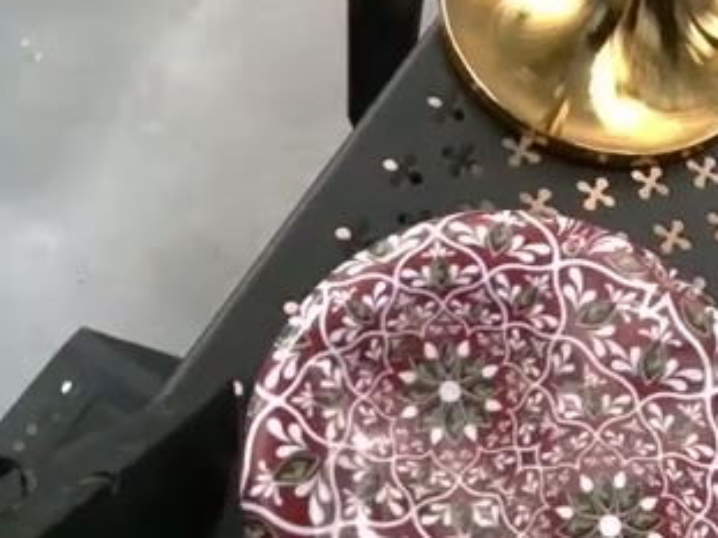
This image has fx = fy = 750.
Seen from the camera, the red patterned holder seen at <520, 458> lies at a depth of 0.092 m.
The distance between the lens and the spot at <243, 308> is 0.222 m.
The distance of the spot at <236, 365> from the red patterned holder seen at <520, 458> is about 0.134 m.
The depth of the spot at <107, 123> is 1.164 m.
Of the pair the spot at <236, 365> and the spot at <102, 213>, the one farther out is the spot at <102, 213>.
